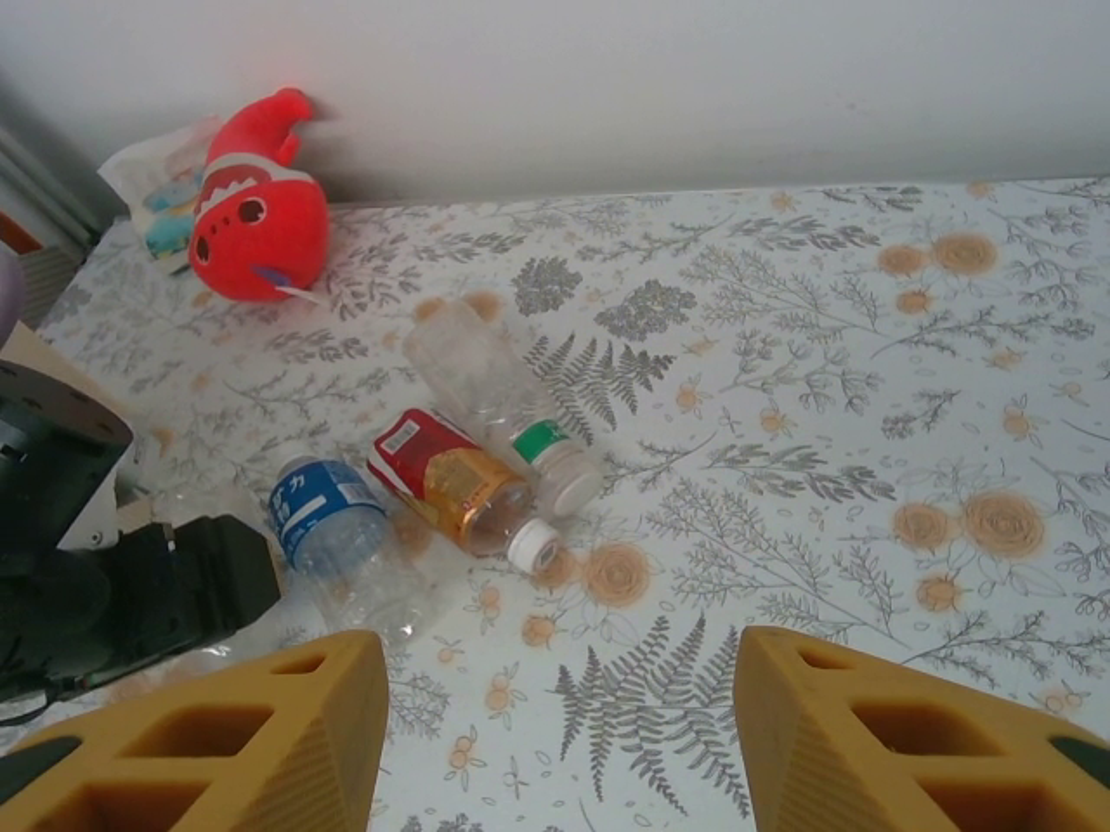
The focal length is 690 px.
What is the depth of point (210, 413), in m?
0.567
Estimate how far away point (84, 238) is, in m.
0.793
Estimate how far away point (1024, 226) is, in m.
0.471
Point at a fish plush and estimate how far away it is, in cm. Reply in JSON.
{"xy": [261, 229], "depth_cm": 55.1}
